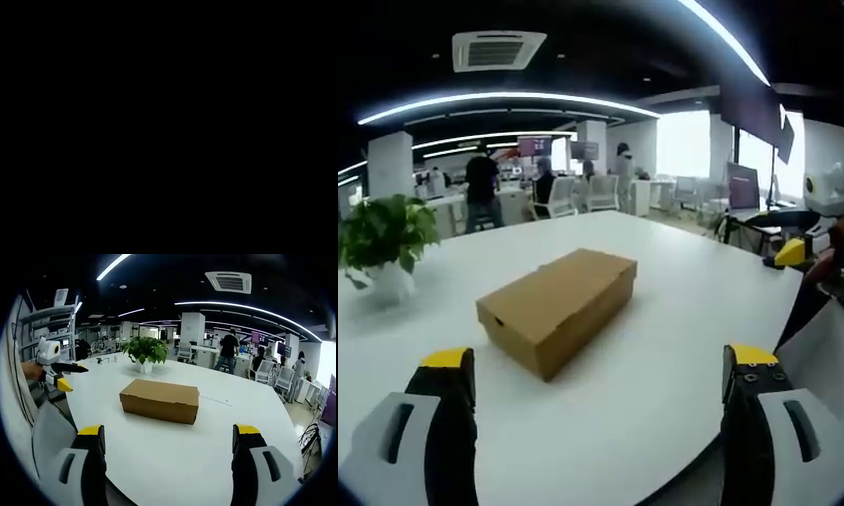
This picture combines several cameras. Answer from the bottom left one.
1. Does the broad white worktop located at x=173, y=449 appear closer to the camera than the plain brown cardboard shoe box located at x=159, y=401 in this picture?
Yes
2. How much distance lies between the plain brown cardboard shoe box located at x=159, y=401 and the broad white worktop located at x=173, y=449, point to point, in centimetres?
Roughly 16.7cm
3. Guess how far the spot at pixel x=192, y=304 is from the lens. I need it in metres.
Roughly 4.132m
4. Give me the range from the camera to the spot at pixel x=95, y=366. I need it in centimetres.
Roughly 102.7cm
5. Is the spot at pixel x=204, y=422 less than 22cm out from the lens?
No
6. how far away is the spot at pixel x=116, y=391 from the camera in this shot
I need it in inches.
Roughly 23.2in
